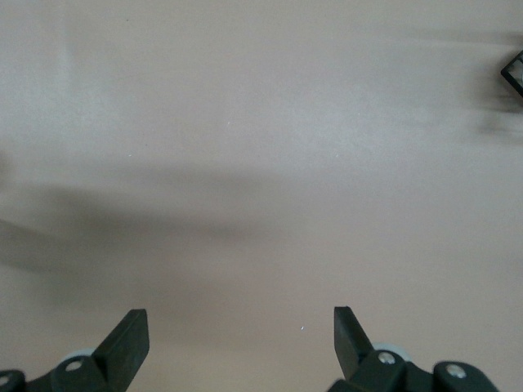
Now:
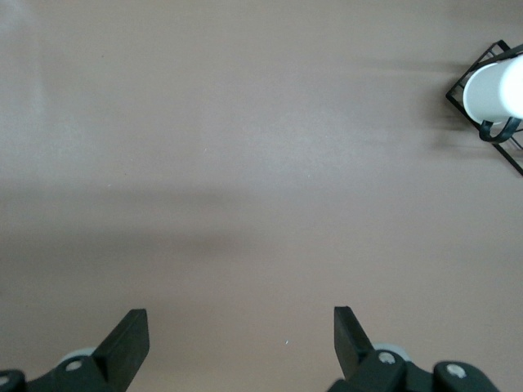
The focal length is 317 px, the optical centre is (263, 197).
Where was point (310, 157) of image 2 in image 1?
[339, 135]
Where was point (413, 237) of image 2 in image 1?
[447, 229]
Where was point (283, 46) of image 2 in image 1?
[318, 12]
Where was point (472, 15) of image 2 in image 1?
out of view
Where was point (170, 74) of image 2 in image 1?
[195, 40]
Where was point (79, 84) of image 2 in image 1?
[103, 49]
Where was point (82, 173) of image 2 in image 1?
[103, 141]
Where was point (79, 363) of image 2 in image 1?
on the gripper
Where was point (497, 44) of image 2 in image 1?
out of view
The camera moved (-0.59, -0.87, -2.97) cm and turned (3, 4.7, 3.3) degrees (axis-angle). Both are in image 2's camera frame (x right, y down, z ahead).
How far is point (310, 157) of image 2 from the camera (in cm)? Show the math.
In image 1: (339, 135)
Lens distortion: small
Corrected for the turn = (339, 135) rotated by (-3, -4.7, -3.3) degrees = (308, 149)
Shift in y = 149 - 157 = -8 px, too small to triangulate
Depth by eye ~ 56.9 cm
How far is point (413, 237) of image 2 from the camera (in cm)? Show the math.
In image 1: (447, 229)
Lens distortion: small
Corrected for the turn = (447, 229) rotated by (-3, -4.7, -3.3) degrees = (417, 235)
Shift in x = 417 - 413 = 4 px, too small to triangulate
Depth by eye ~ 58.9 cm
